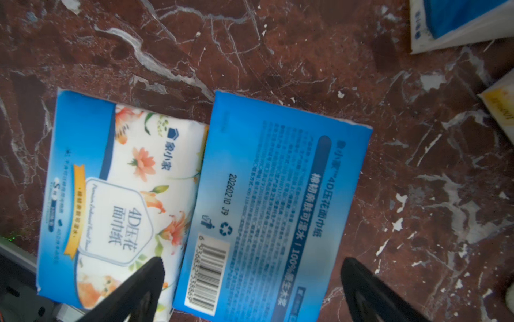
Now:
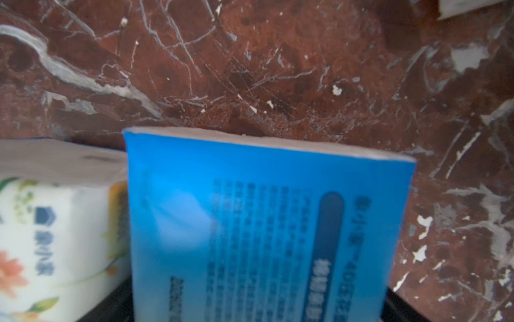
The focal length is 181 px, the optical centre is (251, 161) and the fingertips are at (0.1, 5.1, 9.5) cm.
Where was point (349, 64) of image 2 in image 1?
[350, 77]
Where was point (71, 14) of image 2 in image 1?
[162, 26]
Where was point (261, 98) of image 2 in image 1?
[287, 94]
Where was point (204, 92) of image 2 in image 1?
[247, 87]
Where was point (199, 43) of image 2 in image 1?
[248, 53]
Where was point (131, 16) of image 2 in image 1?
[203, 31]
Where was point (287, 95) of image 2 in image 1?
[305, 95]
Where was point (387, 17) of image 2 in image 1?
[377, 49]
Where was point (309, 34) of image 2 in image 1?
[323, 55]
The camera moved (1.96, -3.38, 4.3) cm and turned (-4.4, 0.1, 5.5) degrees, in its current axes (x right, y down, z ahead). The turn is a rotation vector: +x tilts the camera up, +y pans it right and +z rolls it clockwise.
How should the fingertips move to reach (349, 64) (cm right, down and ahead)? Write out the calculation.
Match in image 1: (350, 77)
Lens distortion: small, but non-square pixels can throw off triangulation
Depth ≈ 11.1 cm
Right of the camera ≈ 6.1 cm
Down from the camera ≈ -5.6 cm
From the fingertips = (right, down, depth) - fingertips = (6.1, -5.6, 11.1) - (0.1, 5.1, 9.5) = (6.0, -10.7, 1.6) cm
Between the fingers? no
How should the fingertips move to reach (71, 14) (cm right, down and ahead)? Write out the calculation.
Match in image 1: (162, 26)
Lens distortion: small
Corrected for the turn = (162, 26) rotated by (4.4, -0.1, -5.5) degrees = (142, 13)
Parallax in x = 142 - 71 = 71 px
Pixels from centre = 142 - 251 = -109 px
Depth = (focal length × move right - pixels from centre × move ahead) / parallax = (181 × 1.96 - (-109) × 4.3) / 71 = (354.76 - (-468.7)) / 71 = 823.46 / 71 = 11.6 cm
Right of the camera ≈ -11.6 cm
Down from the camera ≈ -8.8 cm
From the fingertips = (right, down, depth) - fingertips = (-11.6, -8.8, 11.6) - (0.1, 5.1, 9.5) = (-11.7, -13.9, 2.1) cm
Between the fingers? no
